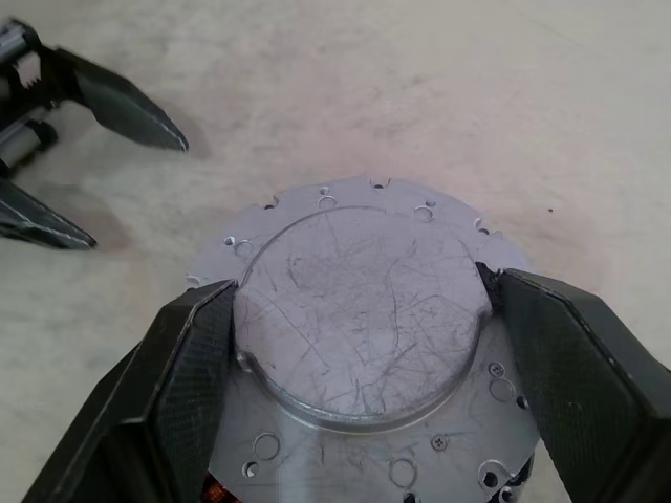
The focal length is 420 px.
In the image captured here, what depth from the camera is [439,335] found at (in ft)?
0.29

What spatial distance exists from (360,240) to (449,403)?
43mm

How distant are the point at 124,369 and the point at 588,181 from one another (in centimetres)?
17.3

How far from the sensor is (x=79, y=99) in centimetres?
18.0

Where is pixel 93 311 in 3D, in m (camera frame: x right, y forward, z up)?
(-0.082, 0.143, -0.021)

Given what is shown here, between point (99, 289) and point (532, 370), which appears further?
point (99, 289)

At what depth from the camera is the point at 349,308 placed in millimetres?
94

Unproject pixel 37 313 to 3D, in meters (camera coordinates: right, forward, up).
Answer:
(-0.102, 0.143, -0.022)

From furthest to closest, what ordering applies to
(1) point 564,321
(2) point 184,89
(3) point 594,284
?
(2) point 184,89 → (3) point 594,284 → (1) point 564,321

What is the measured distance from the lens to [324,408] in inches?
3.18

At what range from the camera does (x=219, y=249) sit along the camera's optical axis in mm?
110

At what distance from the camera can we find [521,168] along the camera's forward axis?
0.556 feet

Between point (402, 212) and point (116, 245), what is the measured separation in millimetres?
112

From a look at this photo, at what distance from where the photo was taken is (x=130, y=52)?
0.24m

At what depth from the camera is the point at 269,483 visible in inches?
3.05

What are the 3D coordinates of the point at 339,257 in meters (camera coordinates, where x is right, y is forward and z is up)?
(0.002, 0.102, -0.001)

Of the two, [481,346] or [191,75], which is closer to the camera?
[481,346]

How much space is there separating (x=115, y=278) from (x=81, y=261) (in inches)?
0.68

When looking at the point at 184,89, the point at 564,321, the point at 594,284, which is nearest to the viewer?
the point at 564,321

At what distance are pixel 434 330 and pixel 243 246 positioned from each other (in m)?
0.05

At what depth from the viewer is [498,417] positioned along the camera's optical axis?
8.3cm

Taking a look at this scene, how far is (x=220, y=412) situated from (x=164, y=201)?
4.45 inches
